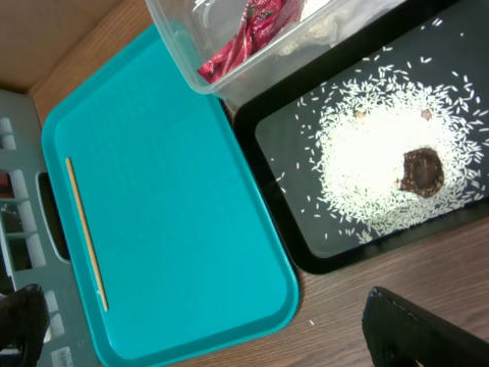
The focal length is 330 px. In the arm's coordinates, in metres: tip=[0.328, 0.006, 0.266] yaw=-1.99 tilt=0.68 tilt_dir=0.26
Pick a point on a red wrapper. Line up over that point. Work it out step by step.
Red wrapper: at (262, 29)
Going straight down, the gripper lands at: (326, 237)
Gap right in the image ≈ -0.047 m
Gap up in the image ≈ 0.202 m
Image right, in the arm's axes = (cos(yaw), sin(yaw)) = (cos(-1.99), sin(-1.99)) = (-0.407, -0.913)
Image up, in the arm's axes = (-sin(yaw), cos(yaw)) = (0.913, -0.407)
Move = gap right × image right + gap up × image up = -0.047 × (-0.407, -0.913) + 0.202 × (0.913, -0.407) = (0.204, -0.039) m
New position = tip + move = (0.328, 0.006) + (0.204, -0.039) = (0.532, -0.033) m
Length of the move = √(0.204² + (-0.039)²) = 0.208 m
Lined up already (within 0.02 m)? 0.208 ≥ 0.02, so no
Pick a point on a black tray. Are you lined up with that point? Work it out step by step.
Black tray: at (484, 51)
Going straight down, the gripper lands at: (326, 237)
Gap right in the image ≈ 0.134 m
Gap up in the image ≈ 0.165 m
Image right, in the arm's axes = (cos(yaw), sin(yaw)) = (cos(-1.99), sin(-1.99)) = (-0.407, -0.913)
Image up, in the arm's axes = (-sin(yaw), cos(yaw)) = (0.913, -0.407)
Move = gap right × image right + gap up × image up = 0.134 × (-0.407, -0.913) + 0.165 × (0.913, -0.407) = (0.096, -0.189) m
New position = tip + move = (0.328, 0.006) + (0.096, -0.189) = (0.424, -0.183) m
Length of the move = √(0.096² + (-0.189)²) = 0.212 m
Lined up (within 0.02 m)? 0.212 ≥ 0.02, so no
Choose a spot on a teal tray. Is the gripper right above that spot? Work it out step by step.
Teal tray: at (201, 281)
Going straight down, the gripper lands at: (326, 237)
Gap right in the image ≈ -0.145 m
Gap up in the image ≈ -0.060 m
Image right, in the arm's axes = (cos(yaw), sin(yaw)) = (cos(-1.99), sin(-1.99)) = (-0.407, -0.913)
Image up, in the arm's axes = (-sin(yaw), cos(yaw)) = (0.913, -0.407)
Move = gap right × image right + gap up × image up = -0.145 × (-0.407, -0.913) + (-0.060) × (0.913, -0.407) = (0.004, 0.157) m
New position = tip + move = (0.328, 0.006) + (0.004, 0.157) = (0.332, 0.163) m
Length of the move = √(0.004² + 0.157²) = 0.157 m
Lined up (within 0.02 m)? 0.157 ≥ 0.02, so no
